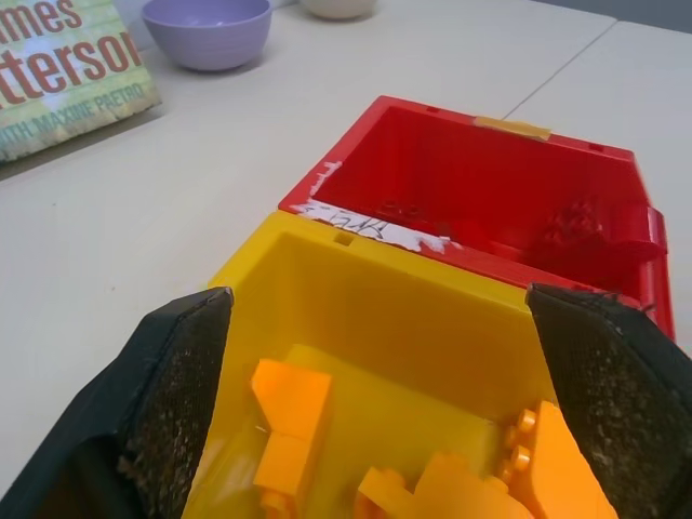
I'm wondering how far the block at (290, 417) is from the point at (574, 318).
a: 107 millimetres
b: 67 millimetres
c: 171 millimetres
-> a
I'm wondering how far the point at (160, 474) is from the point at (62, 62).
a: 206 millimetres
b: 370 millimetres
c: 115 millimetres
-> b
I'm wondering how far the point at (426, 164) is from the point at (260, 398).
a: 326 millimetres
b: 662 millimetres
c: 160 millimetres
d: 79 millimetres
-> c
